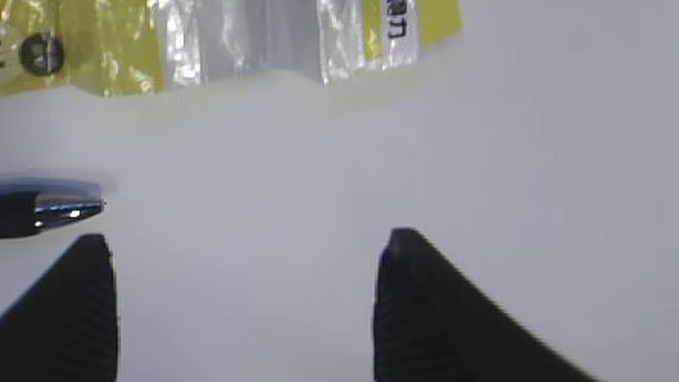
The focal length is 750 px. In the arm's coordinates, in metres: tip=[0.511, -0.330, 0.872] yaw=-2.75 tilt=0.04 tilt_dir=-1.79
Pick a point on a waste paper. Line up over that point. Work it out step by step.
Waste paper: at (168, 2)
Going straight down, the gripper lands at: (228, 82)
Error right in the picture ≈ -0.014 m
Error up in the picture ≈ 0.024 m
Picture right, in the arm's axes = (cos(yaw), sin(yaw)) = (cos(-2.75), sin(-2.75)) = (-0.924, -0.382)
Picture up, in the arm's axes = (-sin(yaw), cos(yaw)) = (0.382, -0.924)
Move = error right × picture right + error up × picture up = -0.014 × (-0.924, -0.382) + 0.024 × (0.382, -0.924) = (0.022, -0.017) m
New position = tip + move = (0.511, -0.330) + (0.022, -0.017) = (0.533, -0.347) m
Length of the move = √(0.022² + (-0.017)²) = 0.028 m
Lined up to begin with (within 0.02 m)? 0.028 ≥ 0.02, so no
